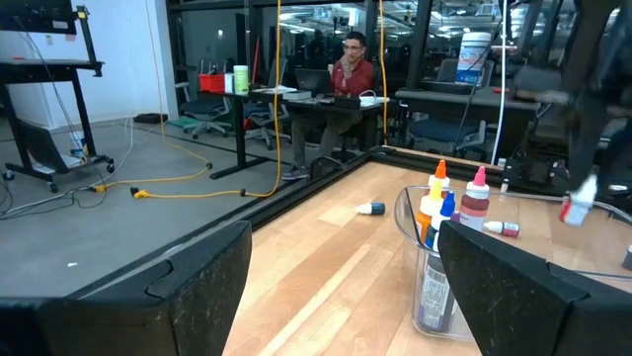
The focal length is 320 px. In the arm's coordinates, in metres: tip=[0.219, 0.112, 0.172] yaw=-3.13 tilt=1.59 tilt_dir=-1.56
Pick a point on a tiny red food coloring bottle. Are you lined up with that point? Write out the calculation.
Tiny red food coloring bottle: pixel (576, 206)
Spot straight below the gripper: below the picture
Gap right in the picture ≈ 0.247 m
Gap up in the picture ≈ 0.188 m
Picture right, in the arm's axes = (cos(yaw), sin(yaw)) = (cos(-3.13), sin(-3.13)) = (-1.000, -0.012)
Picture up, in the arm's axes = (-sin(yaw), cos(yaw)) = (0.012, -1.000)
Move = gap right × picture right + gap up × picture up = 0.247 × (-1.000, -0.012) + 0.188 × (0.012, -1.000) = (-0.245, -0.191) m
Goal = tip + move = (0.219, 0.112) + (-0.245, -0.191) = (-0.026, -0.079) m
Length of the move = √((-0.245)² + (-0.191)²) = 0.311 m
Lined up (within 0.02 m)? 0.311 ≥ 0.02, so no
